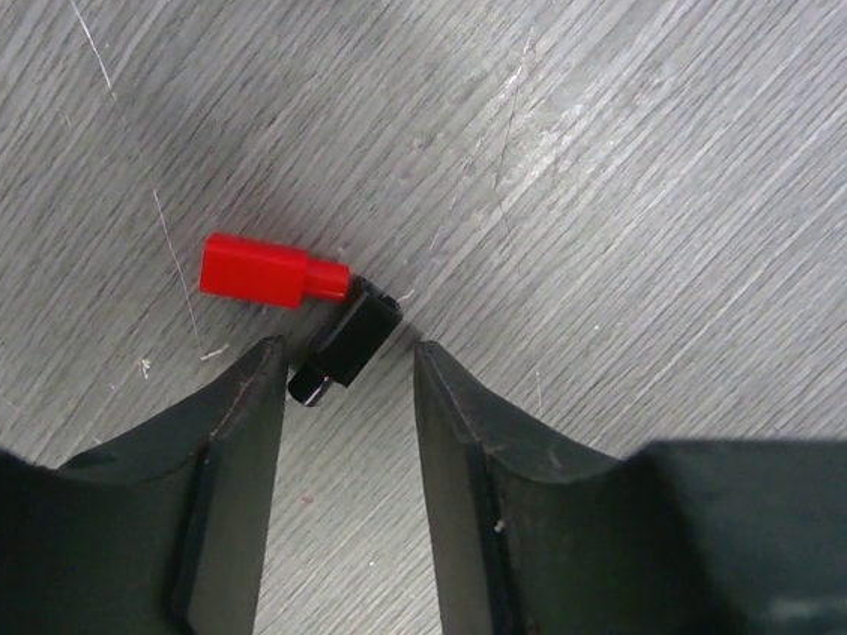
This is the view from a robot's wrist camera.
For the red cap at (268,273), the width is 1.3 centimeters.
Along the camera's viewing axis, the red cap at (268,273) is 13.4 centimeters out.
